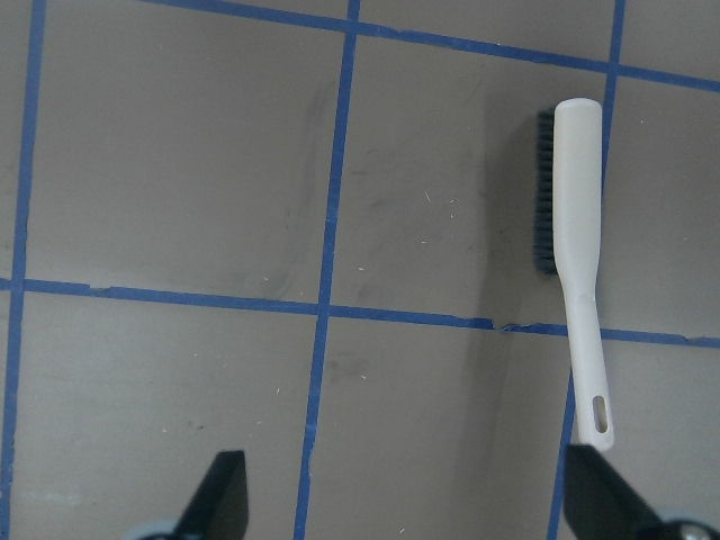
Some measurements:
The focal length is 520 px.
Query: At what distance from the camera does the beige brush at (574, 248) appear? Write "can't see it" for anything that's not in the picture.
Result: About 413 mm.
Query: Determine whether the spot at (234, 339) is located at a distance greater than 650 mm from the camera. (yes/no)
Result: No.
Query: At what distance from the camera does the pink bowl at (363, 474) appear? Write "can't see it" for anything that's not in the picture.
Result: can't see it
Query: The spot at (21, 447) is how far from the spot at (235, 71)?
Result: About 352 mm.
